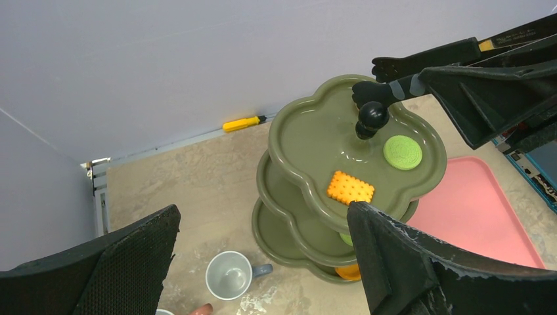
**Will moving the gripper forward by 60 mm undershoot the green round pastry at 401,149 at the fingertips?**
Yes.

**is the green round pastry right of the gripper?**
Yes.

**From the orange biscuit at 349,189, in which camera directions and by how much does the green round pastry at 401,149 lie? Left/right, up/down, forward/back please.**
Right 67 mm; up 44 mm; forward 27 mm.

